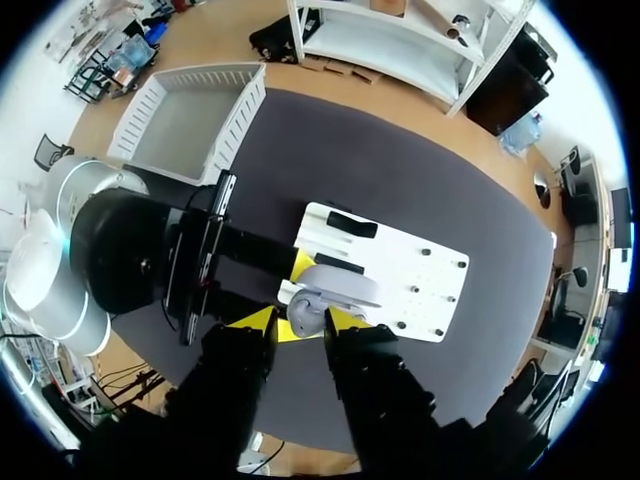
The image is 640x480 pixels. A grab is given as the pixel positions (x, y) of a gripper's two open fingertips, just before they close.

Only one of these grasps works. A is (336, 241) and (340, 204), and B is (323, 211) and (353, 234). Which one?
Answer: A

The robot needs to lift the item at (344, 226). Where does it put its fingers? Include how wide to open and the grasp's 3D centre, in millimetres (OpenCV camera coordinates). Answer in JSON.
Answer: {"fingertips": [[345, 240], [353, 213]], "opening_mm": 42, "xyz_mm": [60, -9, 300]}

